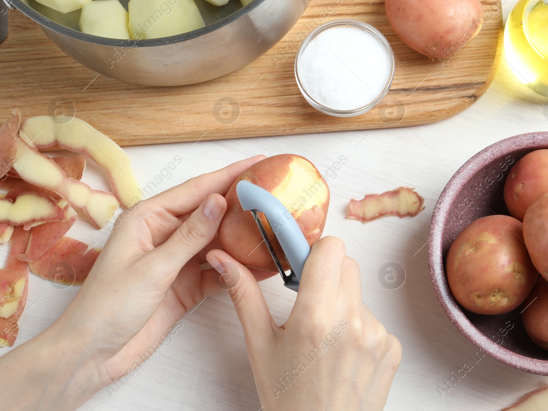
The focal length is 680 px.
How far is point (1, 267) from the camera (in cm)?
55.2
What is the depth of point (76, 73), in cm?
55.4
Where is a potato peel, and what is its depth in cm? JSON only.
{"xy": [88, 148], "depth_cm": 54.2}
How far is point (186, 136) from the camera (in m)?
0.551
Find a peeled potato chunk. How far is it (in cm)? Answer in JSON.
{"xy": [162, 11], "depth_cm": 50.9}
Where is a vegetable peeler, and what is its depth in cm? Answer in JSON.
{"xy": [278, 227], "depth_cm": 43.2}
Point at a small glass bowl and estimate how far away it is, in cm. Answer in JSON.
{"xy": [338, 25], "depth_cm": 54.0}
